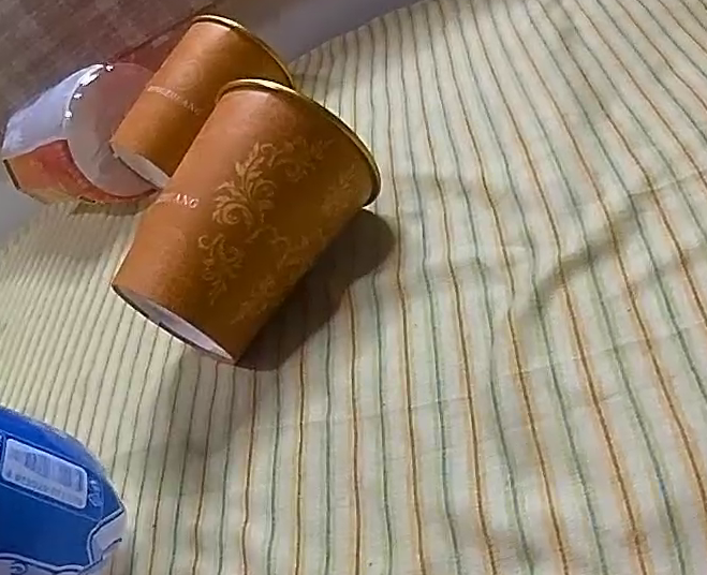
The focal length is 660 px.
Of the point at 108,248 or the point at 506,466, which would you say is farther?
the point at 108,248

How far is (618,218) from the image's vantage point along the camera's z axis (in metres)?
0.201

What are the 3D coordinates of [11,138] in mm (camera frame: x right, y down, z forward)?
(-212, -105, 374)

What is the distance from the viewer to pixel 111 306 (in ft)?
1.043

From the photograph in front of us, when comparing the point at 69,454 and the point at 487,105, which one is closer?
the point at 69,454

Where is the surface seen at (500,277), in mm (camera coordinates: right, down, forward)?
(47, -4, 210)

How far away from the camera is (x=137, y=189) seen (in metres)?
0.368

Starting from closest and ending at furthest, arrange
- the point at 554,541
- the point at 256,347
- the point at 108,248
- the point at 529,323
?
the point at 554,541
the point at 529,323
the point at 256,347
the point at 108,248

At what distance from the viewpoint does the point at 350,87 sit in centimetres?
35.4

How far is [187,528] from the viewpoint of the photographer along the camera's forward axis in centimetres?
19.8

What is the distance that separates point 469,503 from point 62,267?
308mm

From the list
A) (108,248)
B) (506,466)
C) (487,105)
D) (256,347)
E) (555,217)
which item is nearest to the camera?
(506,466)

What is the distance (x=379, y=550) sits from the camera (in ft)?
0.540

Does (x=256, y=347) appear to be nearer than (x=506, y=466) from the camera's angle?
No

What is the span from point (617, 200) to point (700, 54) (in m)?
0.103

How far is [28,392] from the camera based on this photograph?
0.303 meters

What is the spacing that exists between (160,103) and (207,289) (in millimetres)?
156

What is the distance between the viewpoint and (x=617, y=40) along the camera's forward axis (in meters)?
0.272

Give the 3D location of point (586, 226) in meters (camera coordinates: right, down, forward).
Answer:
(0.074, -0.022, 0.205)

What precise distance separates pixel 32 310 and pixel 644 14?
0.367m

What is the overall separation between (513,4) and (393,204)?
0.154 metres

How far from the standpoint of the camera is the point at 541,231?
0.700 ft

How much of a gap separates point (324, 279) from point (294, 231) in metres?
0.032
